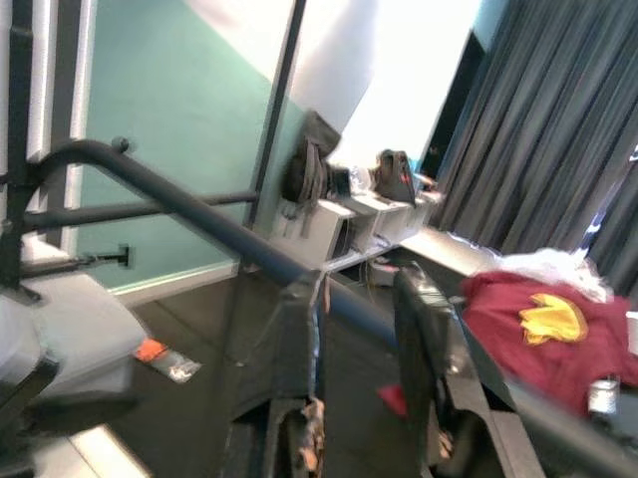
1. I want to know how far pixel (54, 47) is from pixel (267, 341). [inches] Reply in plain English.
The vector from pixel (54, 47) to pixel (267, 341) has a length of 44.4 inches.
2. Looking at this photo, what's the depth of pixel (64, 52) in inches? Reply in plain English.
The distance between the lens and pixel (64, 52) is 36.8 inches.
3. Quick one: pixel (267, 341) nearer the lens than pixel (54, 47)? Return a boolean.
true
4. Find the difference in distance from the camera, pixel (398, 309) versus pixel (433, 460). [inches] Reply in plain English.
Pixel (398, 309) is more remote from the camera than pixel (433, 460) by 1.1 inches.
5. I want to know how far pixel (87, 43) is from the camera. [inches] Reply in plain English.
Relative to the camera, pixel (87, 43) sits at a depth of 38.0 inches.
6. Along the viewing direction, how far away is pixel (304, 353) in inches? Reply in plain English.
The z-distance from the camera to pixel (304, 353) is 2.9 inches.
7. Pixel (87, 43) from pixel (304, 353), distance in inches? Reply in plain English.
The real-world distance between pixel (87, 43) and pixel (304, 353) is approximately 45.7 inches.
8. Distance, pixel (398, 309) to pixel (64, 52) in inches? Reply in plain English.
Going straight from pixel (398, 309) to pixel (64, 52) covers 44.6 inches.
